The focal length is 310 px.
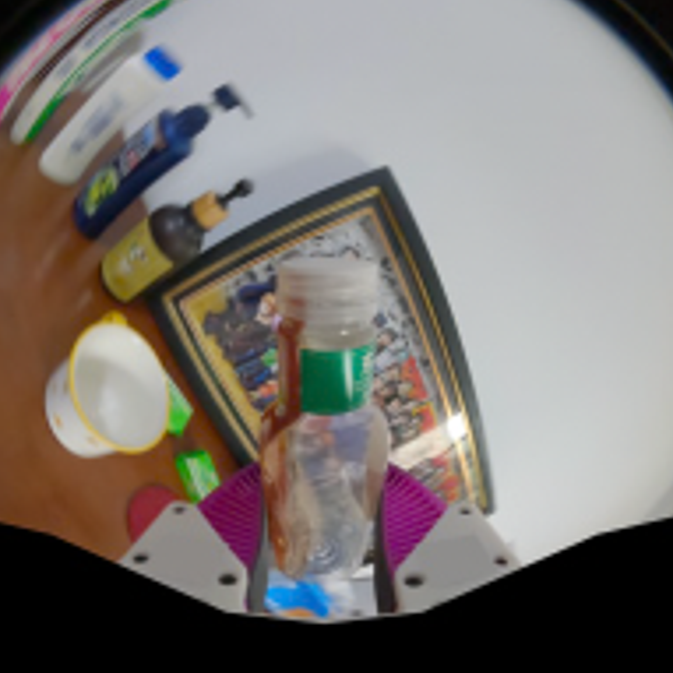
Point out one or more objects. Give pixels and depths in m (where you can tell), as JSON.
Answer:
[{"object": "blue cap", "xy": [163, 65]}, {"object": "brown wooden table", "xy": [19, 287]}, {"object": "dark framed tray", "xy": [354, 251]}, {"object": "white cup", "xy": [114, 389], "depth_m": 0.225}, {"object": "clear plastic water bottle", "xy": [325, 445]}]

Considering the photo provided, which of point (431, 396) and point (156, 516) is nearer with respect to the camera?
point (156, 516)

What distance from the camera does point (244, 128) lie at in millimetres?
360

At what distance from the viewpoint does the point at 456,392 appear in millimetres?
402

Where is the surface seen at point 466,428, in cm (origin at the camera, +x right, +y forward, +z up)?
(19.4, 41.3, -13.4)

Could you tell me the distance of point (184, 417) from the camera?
318 mm

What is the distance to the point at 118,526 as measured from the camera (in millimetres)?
182

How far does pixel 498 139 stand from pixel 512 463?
22.53 inches

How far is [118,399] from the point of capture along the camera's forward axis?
0.22 m

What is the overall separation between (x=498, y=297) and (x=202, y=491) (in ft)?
1.54

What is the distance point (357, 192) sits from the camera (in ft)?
1.06

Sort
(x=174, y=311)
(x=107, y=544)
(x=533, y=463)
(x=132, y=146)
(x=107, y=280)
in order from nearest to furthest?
(x=107, y=544) < (x=132, y=146) < (x=107, y=280) < (x=174, y=311) < (x=533, y=463)

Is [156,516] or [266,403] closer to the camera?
[156,516]

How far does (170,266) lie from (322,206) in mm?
177

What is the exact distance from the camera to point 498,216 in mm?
379

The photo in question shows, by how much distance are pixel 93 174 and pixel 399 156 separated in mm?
439

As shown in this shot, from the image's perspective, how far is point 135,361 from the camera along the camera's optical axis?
0.22m

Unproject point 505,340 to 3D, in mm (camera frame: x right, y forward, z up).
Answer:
(262, 426, -4)
